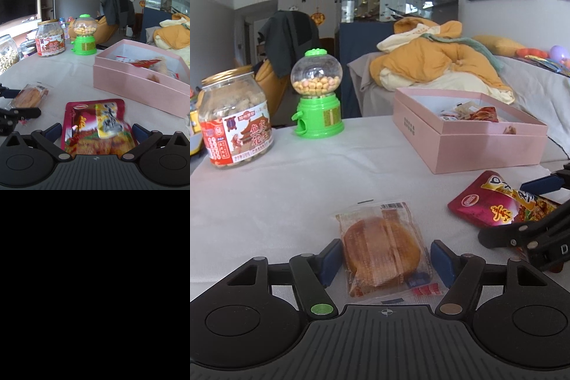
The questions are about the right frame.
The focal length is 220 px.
(1) closest to cam between the surface at [409, 269] and the labelled nut jar near [236, 123]? Answer in a sentence.
Solution: The nearer one is the surface at [409, 269].
(2) closest to cam between the surface at [283, 97] and the orange blanket near [429, 59]? Answer in a sentence.
Solution: The nearer one is the orange blanket near [429, 59].
(3) closest to cam between the red snack pouch near [488, 202] and the green candy dispenser near [317, 96]? Answer in a sentence.
Solution: The nearer one is the red snack pouch.
(4) closest to cam between the surface at [323, 214] and the surface at [440, 73]? Answer in a sentence.
Solution: The nearer one is the surface at [323, 214].
(5) closest to cam between the surface at [208, 144] and the surface at [282, 63]? Answer in a sentence.
Solution: The nearer one is the surface at [208, 144].
(6) Quick one: depth of the surface at [345, 156]? (in millimetres) Tell me briefly.
Solution: Maybe 285mm.
